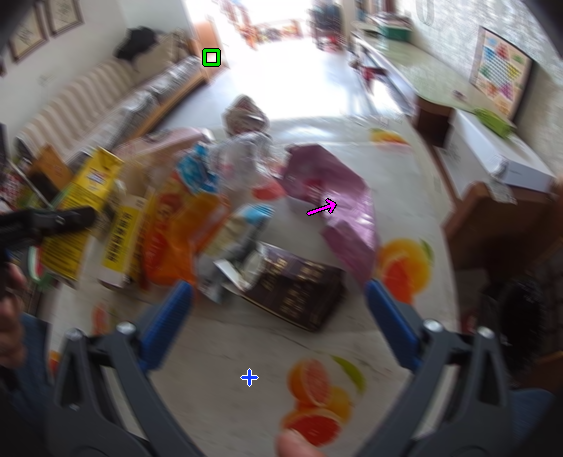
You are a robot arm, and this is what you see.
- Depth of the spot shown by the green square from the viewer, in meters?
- 1.918 meters.
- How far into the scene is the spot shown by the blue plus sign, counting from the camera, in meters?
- 0.131 meters.
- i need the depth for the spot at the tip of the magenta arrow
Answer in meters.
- 0.162 meters.
